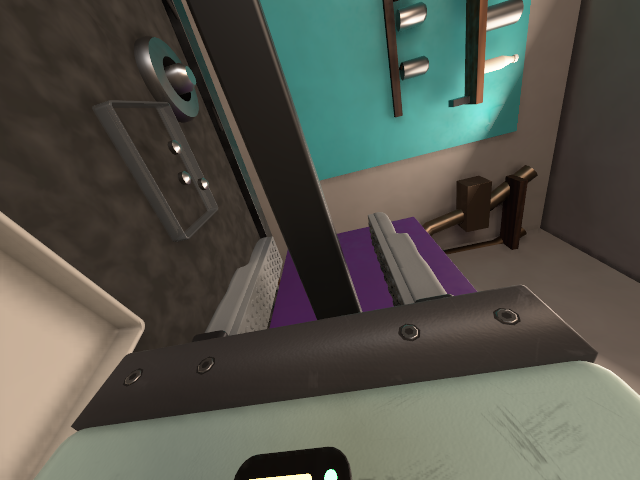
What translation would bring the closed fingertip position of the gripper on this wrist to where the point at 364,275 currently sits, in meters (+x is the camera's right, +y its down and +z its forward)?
(0.187, 0.151, 0.901)

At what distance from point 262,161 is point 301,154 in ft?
0.054

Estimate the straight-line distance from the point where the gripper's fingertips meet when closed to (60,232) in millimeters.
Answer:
371

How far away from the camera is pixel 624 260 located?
1.555m

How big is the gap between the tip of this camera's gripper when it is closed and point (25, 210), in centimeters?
36.9

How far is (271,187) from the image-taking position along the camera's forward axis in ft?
0.350

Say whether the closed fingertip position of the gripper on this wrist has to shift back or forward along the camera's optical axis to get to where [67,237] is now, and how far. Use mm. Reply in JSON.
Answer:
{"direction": "forward", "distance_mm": 170}

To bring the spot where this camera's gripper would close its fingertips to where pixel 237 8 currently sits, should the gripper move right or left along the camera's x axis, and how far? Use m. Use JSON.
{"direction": "left", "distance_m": 0.030}

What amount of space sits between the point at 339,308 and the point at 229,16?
127 millimetres

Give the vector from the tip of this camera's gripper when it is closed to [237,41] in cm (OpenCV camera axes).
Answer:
(-3.1, -7.0, -6.4)

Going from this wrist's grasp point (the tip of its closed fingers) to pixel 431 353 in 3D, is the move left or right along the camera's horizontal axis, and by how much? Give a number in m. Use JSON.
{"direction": "right", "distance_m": 0.021}

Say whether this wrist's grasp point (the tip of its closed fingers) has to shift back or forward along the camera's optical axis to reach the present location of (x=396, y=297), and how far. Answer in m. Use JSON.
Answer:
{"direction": "back", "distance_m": 0.062}

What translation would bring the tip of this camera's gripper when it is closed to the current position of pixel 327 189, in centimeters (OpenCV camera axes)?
(5.8, -40.3, 183.1)

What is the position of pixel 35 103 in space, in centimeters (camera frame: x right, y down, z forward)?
(-36.7, -17.6, 32.1)

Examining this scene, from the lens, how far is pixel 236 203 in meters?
0.862

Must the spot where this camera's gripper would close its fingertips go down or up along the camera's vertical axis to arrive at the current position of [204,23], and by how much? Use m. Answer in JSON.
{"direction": "up", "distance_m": 0.075}

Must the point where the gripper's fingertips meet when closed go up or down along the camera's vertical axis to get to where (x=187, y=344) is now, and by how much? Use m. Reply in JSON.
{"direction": "down", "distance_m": 0.030}

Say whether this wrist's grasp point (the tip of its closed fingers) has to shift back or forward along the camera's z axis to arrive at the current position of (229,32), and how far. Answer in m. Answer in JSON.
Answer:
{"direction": "back", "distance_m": 0.065}

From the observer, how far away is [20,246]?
0.254 meters

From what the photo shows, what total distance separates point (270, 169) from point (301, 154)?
0.014 metres
